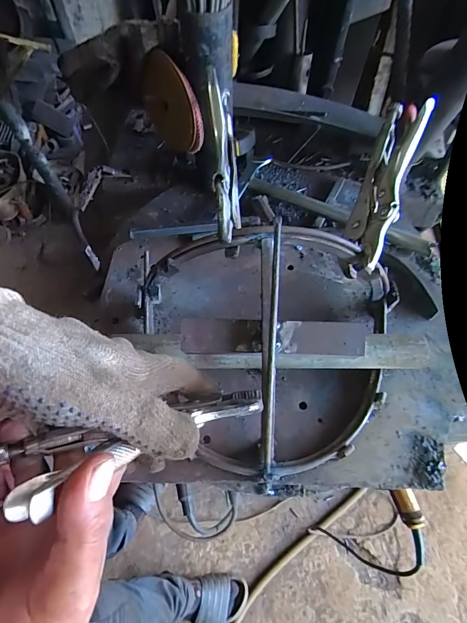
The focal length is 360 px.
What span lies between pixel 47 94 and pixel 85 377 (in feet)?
5.881

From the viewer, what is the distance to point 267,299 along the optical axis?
0.926 feet

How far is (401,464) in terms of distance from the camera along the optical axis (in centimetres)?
33.0

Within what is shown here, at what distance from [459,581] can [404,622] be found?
0.192 meters

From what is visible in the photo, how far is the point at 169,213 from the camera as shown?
50.7cm

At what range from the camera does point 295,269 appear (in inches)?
17.10

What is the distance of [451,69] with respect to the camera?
1.404 ft

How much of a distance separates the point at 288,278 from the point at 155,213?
8.36 inches

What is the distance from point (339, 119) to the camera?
504mm

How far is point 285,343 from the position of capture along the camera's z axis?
0.283 metres

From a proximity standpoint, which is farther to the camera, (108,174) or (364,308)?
(108,174)

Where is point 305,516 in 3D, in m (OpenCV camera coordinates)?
(0.211, 0.598, 1.061)

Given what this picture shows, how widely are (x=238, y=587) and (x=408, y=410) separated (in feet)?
2.896

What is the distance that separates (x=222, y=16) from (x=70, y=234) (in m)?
1.440

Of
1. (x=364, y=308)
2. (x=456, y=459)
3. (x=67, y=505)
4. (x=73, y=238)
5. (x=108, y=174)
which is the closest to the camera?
(x=67, y=505)

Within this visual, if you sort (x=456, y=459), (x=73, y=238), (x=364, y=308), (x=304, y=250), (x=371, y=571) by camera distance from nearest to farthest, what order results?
(x=364, y=308)
(x=304, y=250)
(x=371, y=571)
(x=456, y=459)
(x=73, y=238)

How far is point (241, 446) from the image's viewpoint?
0.335m

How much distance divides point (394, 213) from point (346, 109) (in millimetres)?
278

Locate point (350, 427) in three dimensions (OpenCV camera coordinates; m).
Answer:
(0.108, 0.107, 0.336)

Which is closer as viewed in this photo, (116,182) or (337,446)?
(337,446)

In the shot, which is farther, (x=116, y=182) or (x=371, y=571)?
(x=371, y=571)

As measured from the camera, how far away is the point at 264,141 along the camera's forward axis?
1.984 ft

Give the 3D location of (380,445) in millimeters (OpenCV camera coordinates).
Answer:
(137, 125, 339)
